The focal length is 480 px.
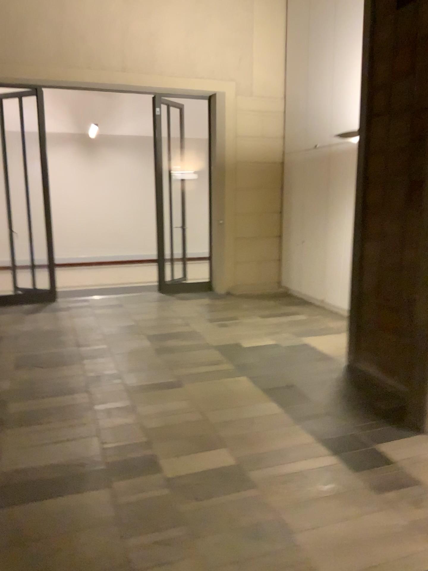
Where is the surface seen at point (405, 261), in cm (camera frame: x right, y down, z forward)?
(148, -14, 366)

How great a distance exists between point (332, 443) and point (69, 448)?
1671mm

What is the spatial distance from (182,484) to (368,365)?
2255 mm

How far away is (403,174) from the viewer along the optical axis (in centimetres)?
368

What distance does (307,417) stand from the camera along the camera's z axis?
342cm

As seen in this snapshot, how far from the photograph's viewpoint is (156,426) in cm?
330

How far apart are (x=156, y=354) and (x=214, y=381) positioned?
87cm

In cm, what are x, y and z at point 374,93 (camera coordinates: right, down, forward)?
(135, -155, 399)

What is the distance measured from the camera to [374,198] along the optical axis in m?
4.03

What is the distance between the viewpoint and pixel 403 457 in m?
2.90

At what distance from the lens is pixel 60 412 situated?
3.51m

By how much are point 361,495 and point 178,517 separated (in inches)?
38.3

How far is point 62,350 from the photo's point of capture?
487cm

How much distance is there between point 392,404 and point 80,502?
7.73 ft

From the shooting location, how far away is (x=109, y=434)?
10.4 ft

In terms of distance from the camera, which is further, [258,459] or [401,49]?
[401,49]

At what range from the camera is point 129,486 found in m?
2.62

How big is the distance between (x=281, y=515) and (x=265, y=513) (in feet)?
0.25

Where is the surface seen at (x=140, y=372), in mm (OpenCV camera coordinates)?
(-650, 834, 4277)
